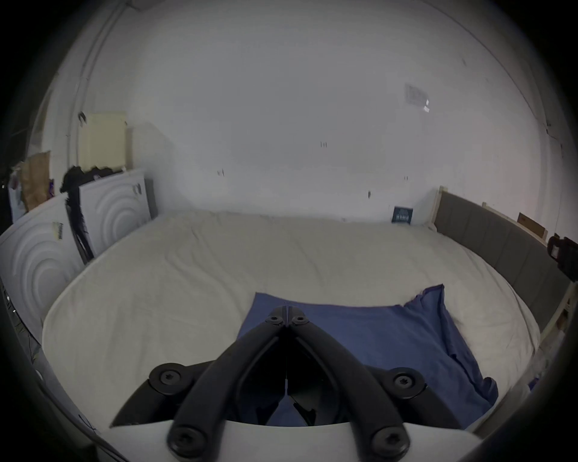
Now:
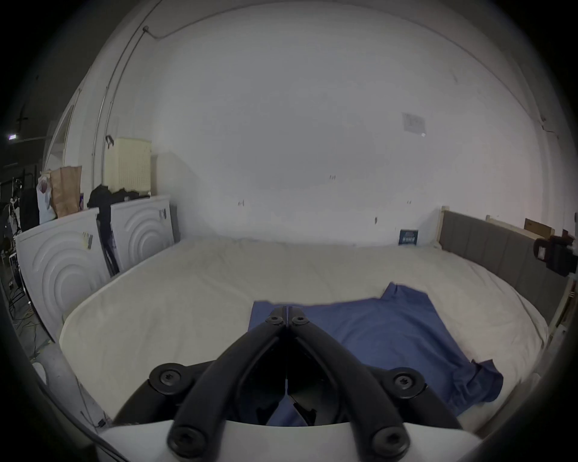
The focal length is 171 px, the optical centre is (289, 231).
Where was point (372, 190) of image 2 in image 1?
[367, 162]
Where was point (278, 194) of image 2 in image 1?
[262, 162]
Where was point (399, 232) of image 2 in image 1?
[393, 209]
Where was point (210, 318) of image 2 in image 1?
[177, 312]
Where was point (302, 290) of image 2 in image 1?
[284, 275]
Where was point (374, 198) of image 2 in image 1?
[368, 171]
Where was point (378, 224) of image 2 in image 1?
[372, 199]
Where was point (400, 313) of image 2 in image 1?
[397, 308]
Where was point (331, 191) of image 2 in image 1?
[322, 160]
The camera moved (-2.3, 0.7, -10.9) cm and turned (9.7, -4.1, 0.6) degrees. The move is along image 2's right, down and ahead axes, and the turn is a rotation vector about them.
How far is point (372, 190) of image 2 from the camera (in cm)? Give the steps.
In image 1: (367, 162)
Lens distortion: too large to triangulate
Depth ~ 108.7 cm
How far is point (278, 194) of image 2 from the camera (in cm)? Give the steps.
In image 1: (262, 162)
Lens distortion: small
Without the rotation = (262, 162) rotated by (-9.7, 4.1, -0.6) degrees = (275, 194)
Shift in x = 275 - 278 = -3 px, too small to triangulate
Depth ~ 116.1 cm
